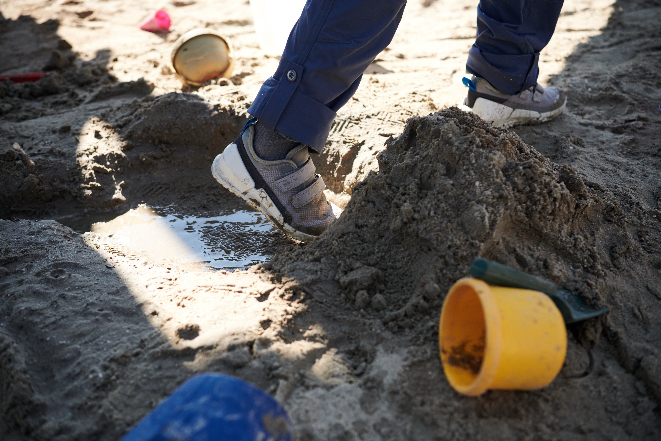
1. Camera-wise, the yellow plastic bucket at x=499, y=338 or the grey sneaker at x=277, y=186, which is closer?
yellow plastic bucket
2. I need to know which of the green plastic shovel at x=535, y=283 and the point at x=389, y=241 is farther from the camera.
point at x=389, y=241
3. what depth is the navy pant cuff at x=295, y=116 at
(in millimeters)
821
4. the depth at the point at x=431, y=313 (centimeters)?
68.2
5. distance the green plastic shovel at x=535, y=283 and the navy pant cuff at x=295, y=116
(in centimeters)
39.9
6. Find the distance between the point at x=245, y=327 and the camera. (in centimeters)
68.2
